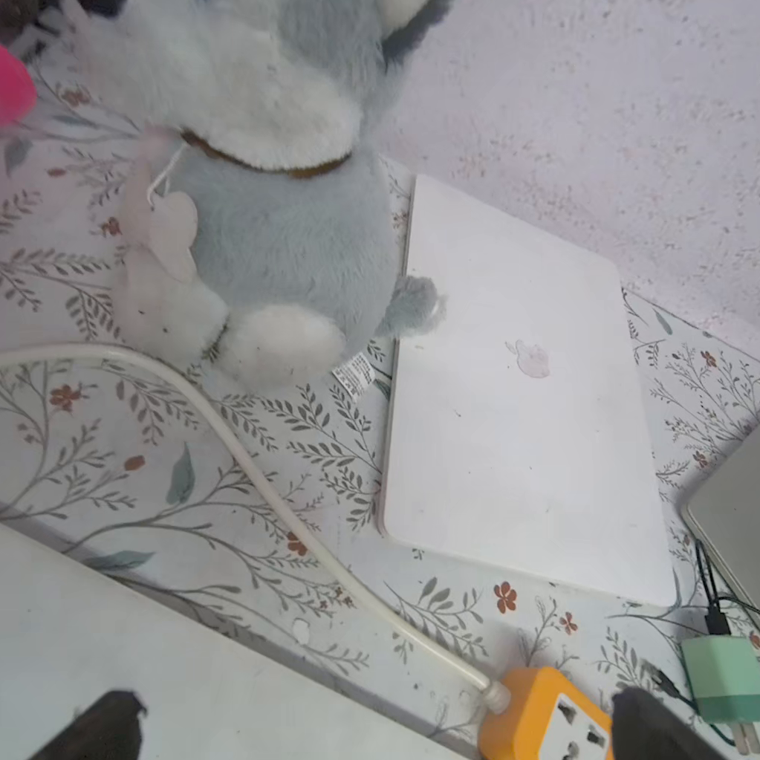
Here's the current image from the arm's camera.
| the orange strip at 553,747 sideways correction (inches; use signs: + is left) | -3.0 |
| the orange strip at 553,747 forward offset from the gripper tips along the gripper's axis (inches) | 3.3 |
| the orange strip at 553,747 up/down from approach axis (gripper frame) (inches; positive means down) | 5.5 |
